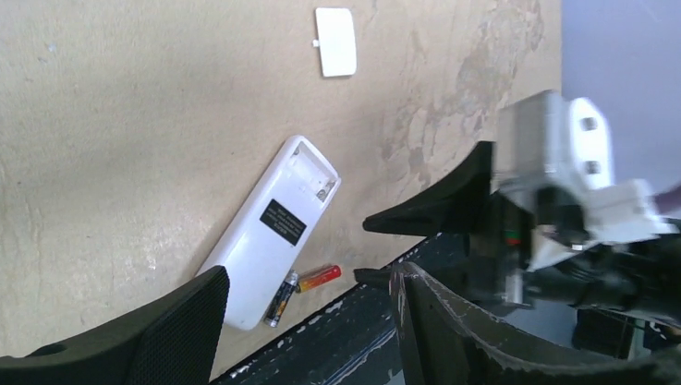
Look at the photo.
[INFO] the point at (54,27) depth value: 18.7 centimetres
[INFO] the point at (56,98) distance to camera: 19.0 centimetres
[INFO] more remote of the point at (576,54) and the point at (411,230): the point at (576,54)
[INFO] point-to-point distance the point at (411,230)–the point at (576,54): 57.3 centimetres
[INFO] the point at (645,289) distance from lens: 19.6 centimetres
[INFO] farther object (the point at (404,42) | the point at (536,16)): the point at (536,16)
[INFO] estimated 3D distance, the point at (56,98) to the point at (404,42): 27.7 centimetres
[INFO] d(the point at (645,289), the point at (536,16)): 48.0 centimetres
